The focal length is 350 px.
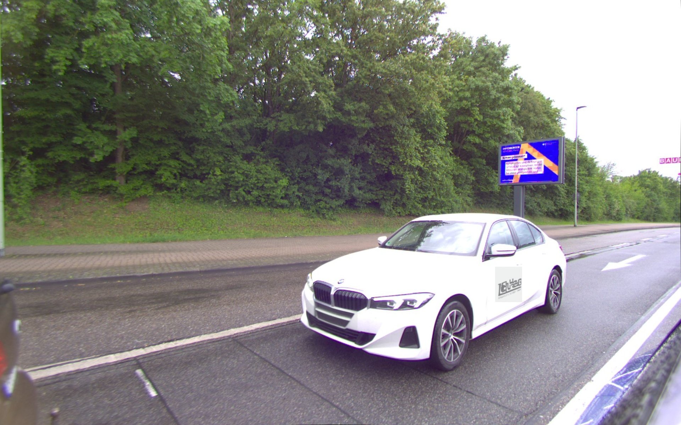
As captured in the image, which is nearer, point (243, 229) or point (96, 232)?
point (96, 232)

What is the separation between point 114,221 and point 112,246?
3.72 m

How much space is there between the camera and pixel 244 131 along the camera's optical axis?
17587mm

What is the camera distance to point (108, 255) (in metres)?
9.64

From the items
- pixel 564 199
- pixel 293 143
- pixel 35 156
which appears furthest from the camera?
pixel 564 199

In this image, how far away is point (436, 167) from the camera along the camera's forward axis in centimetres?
2171

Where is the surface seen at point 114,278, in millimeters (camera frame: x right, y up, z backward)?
(-4686, -1424, -7437)

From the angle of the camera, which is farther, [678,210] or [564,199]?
[678,210]

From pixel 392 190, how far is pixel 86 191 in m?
15.7

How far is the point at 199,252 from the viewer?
10433 millimetres

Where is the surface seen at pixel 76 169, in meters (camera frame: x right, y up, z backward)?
(-11.13, 1.63, -15.09)

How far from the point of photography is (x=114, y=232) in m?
13.6

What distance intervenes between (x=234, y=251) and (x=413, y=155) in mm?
12589

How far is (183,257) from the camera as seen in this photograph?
9657 millimetres

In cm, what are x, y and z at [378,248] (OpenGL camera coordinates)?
(55, -50, -450)

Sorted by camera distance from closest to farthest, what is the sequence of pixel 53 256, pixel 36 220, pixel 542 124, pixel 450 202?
pixel 53 256 → pixel 36 220 → pixel 450 202 → pixel 542 124

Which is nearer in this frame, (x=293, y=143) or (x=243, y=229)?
(x=243, y=229)

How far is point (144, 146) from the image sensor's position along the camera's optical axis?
15584 millimetres

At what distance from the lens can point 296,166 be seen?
762 inches

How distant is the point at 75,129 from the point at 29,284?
9543 millimetres

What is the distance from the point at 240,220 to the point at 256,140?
24.3 ft

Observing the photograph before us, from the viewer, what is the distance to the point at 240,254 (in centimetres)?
1043

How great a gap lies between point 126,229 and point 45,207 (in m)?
3.14
